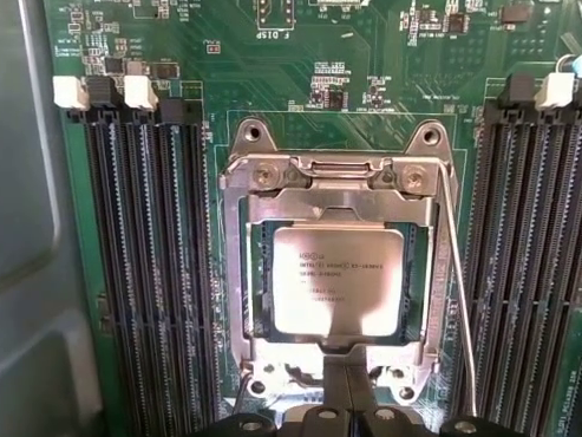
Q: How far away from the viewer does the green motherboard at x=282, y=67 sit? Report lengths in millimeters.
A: 144
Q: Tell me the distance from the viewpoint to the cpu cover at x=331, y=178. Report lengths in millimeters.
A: 145
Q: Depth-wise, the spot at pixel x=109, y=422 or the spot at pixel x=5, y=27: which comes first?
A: spot at pixel x=5, y=27
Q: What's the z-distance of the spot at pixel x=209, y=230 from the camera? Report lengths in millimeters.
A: 159
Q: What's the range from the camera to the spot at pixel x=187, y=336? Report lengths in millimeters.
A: 170
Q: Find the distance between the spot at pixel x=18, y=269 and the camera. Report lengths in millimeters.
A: 137
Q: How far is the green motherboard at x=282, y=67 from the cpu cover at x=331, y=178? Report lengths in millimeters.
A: 36
